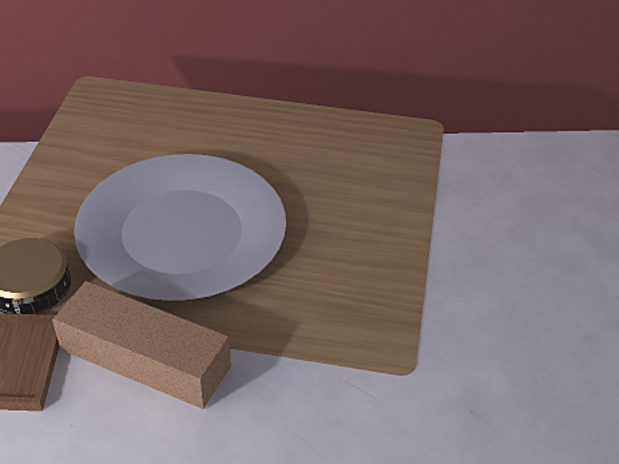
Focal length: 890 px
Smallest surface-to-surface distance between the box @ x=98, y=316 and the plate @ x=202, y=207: 2.5 cm
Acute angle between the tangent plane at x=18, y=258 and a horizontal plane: 0 deg
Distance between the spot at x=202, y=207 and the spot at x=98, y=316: 22.0 cm
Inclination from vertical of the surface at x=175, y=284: 74 deg
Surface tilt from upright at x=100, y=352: 0 deg
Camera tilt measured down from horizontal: 44 deg
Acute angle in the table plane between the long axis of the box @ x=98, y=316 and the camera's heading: 67 deg
